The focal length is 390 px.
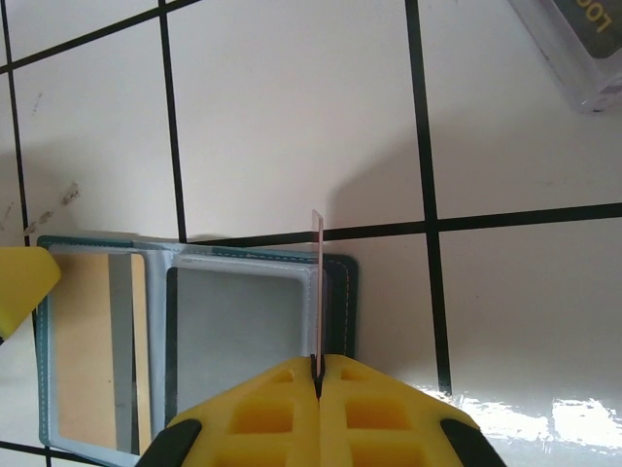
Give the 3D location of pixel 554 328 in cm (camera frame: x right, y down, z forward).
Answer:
(7.2, 2.7, 11.3)

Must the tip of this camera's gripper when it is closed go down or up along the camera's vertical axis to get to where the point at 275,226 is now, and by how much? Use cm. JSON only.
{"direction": "up", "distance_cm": 3.9}

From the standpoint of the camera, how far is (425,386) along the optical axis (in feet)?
0.417

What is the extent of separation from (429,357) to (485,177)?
6.1 cm

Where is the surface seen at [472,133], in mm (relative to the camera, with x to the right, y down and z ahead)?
(50, -32, 119)

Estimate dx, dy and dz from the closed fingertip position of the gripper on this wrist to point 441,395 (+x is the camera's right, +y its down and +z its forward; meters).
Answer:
(0.041, 0.017, 0.032)

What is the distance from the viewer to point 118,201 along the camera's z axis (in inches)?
6.81

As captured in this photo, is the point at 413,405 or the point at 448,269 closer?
the point at 413,405

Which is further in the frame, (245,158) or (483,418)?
(245,158)

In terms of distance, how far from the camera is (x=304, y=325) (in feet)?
0.461

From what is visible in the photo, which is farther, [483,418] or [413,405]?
[483,418]

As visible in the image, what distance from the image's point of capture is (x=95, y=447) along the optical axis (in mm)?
183

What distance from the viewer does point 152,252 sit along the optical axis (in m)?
0.167

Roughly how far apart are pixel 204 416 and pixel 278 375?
0.063 feet

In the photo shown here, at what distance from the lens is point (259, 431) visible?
0.073 meters

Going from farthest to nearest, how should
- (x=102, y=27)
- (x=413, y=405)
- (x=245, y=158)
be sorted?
(x=102, y=27) > (x=245, y=158) > (x=413, y=405)

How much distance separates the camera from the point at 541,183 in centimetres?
11.3

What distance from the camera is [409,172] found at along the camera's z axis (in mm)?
126

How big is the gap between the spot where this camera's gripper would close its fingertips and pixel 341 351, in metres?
0.045

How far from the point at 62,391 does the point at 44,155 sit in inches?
4.64

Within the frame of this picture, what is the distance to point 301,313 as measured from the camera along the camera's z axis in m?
0.141

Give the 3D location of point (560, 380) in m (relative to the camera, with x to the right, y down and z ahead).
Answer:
(0.074, 0.043, 0.113)

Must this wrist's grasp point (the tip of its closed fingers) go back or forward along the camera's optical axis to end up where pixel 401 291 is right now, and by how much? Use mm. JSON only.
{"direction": "forward", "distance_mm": 36}

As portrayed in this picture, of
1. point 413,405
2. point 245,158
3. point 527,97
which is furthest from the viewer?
point 245,158

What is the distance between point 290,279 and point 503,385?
7.8 cm

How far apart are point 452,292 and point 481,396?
34mm

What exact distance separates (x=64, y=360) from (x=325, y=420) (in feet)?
0.586
